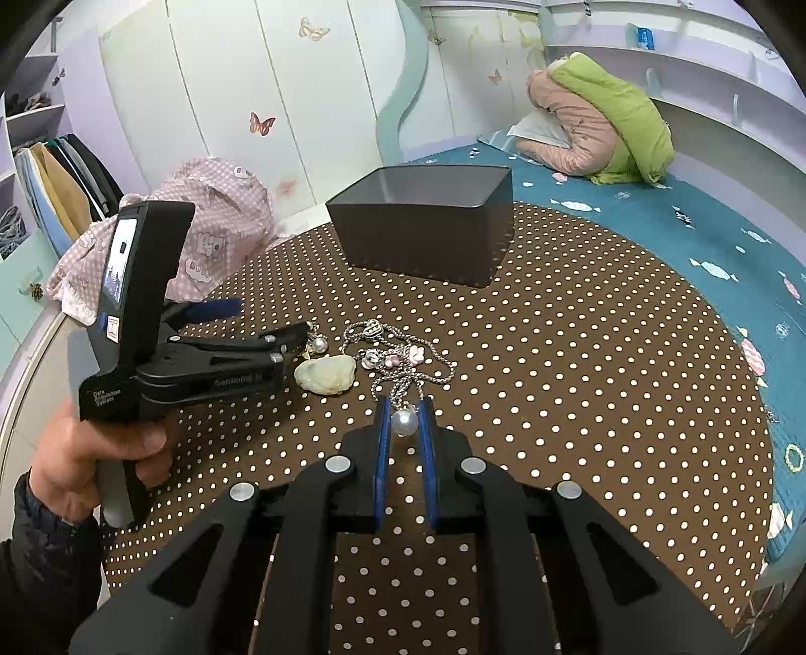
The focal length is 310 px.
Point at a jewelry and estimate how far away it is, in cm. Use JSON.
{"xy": [396, 362], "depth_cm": 19.5}
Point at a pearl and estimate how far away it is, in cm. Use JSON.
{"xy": [404, 419], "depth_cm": 12.5}
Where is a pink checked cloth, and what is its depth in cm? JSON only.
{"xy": [233, 223], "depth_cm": 90.1}
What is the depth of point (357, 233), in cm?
26.0
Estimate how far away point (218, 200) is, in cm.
88.5
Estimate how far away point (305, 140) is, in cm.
119.3
